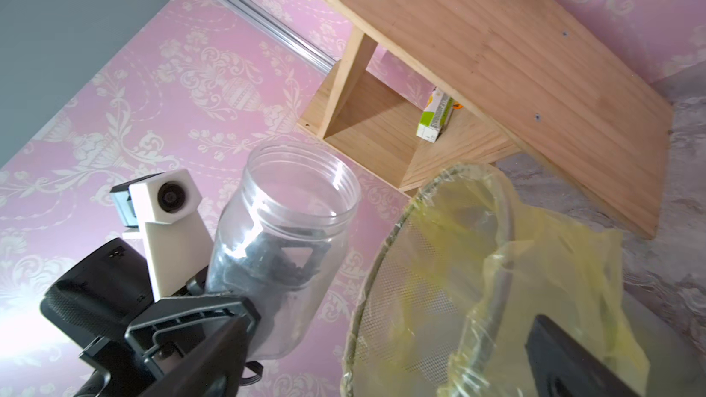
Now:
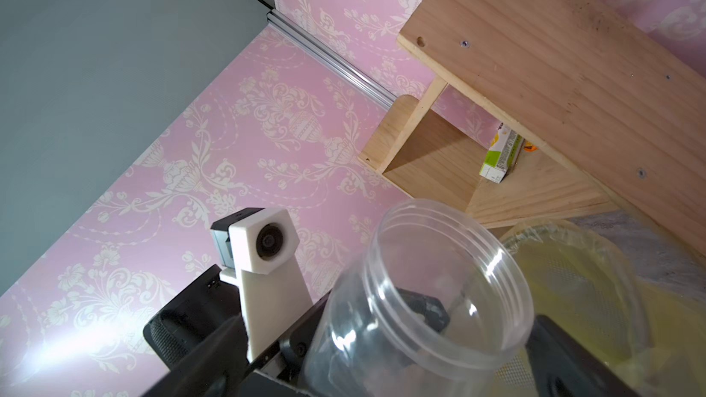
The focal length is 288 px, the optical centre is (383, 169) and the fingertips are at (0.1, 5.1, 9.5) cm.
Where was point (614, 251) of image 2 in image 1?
[498, 176]
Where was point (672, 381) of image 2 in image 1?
[523, 264]
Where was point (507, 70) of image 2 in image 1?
[421, 21]
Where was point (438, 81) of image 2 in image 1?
[356, 31]
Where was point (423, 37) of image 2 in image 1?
out of view
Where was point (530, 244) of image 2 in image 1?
[446, 185]
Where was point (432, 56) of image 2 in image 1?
[347, 4]
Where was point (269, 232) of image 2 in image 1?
[170, 189]
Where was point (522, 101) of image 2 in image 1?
[434, 50]
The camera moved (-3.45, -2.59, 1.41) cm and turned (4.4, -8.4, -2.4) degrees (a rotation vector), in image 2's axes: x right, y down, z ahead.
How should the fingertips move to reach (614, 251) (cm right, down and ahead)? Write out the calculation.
Match in image 1: (498, 176)
Lens distortion: small
Without the rotation = (498, 176) rotated by (-4.4, 8.4, 2.4) degrees = (550, 206)
Shift in x = 550 − 614 = -64 px
Pixels from centre = 550 − 383 = 167 px
Depth = (focal length × move right − pixels from centre × move ahead) / shift = (288 × (-3.45) − 167 × 1.41) / (-64) = (-993.6 − 235.47) / (-64) = -1229.07 / (-64) = 19.2 cm
Right of the camera ≈ 15.4 cm
Down from the camera ≈ 5.1 cm
Offset = (right, down, depth) − fingertips = (15.4, 5.1, 19.2) − (0.1, 5.1, 9.5) = (15.3, 0.0, 9.7) cm
Between the fingers? no
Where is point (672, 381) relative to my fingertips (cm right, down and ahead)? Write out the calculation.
Match in image 1: (523, 264)
Lens distortion: small
Without the rotation = (523, 264) rotated by (-4.4, 8.4, 2.4) degrees = (580, 307)
Shift in x = 580 − 672 = -92 px
Pixels from centre = 580 − 383 = 197 px
Depth = (focal length × move right − pixels from centre × move ahead) / shift = (288 × (-3.45) − 197 × 1.41) / (-92) = (-993.6 − 277.77) / (-92) = -1271.37 / (-92) = 13.8 cm
Right of the camera ≈ 13.9 cm
Down from the camera ≈ 9.5 cm
Offset = (right, down, depth) − fingertips = (13.9, 9.5, 13.8) − (0.1, 5.1, 9.5) = (13.8, 4.4, 4.3) cm
Between the fingers? no
